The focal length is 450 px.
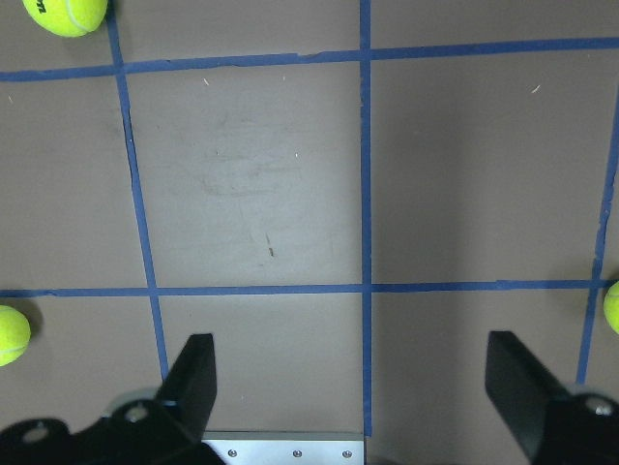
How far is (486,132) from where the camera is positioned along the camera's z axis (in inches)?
17.27

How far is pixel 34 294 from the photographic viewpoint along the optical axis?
1.697 ft

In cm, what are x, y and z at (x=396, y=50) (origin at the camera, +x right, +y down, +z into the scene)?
(7.4, -16.8, 42.1)

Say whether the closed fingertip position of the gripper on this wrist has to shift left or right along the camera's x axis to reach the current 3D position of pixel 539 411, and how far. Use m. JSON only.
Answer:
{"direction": "right", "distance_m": 0.042}

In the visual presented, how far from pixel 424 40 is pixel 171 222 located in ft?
1.020

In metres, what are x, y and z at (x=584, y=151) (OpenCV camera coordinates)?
(0.260, -0.077, 0.439)

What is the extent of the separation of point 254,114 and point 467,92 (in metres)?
0.205

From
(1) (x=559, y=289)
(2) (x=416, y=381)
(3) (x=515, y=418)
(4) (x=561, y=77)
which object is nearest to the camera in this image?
(3) (x=515, y=418)

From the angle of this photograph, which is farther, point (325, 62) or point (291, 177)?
point (291, 177)

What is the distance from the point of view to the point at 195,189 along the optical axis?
0.471 meters

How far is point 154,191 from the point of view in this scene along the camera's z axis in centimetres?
47.4

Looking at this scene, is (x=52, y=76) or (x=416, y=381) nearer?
(x=52, y=76)

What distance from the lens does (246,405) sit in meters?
0.545

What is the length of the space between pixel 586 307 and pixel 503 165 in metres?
0.185

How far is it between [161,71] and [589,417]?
446mm

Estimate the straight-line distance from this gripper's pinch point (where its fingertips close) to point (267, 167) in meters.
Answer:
0.324

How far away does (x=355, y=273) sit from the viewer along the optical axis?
0.489 meters

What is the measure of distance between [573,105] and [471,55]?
109mm

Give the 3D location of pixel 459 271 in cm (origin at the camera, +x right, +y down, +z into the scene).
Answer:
(15.2, 4.4, 48.1)

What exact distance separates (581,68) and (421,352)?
0.328 metres

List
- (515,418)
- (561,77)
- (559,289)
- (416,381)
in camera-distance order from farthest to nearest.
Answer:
(416,381) → (559,289) → (561,77) → (515,418)

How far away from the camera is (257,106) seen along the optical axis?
44.3 centimetres

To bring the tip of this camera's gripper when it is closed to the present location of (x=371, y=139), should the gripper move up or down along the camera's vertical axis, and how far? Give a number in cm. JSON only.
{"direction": "up", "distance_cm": 12.9}

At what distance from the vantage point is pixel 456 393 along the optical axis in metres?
0.525

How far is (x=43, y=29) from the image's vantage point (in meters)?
0.432

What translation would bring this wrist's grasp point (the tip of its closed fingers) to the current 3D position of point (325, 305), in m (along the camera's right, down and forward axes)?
(-0.002, 0.044, 0.342)

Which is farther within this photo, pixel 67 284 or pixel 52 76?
pixel 67 284
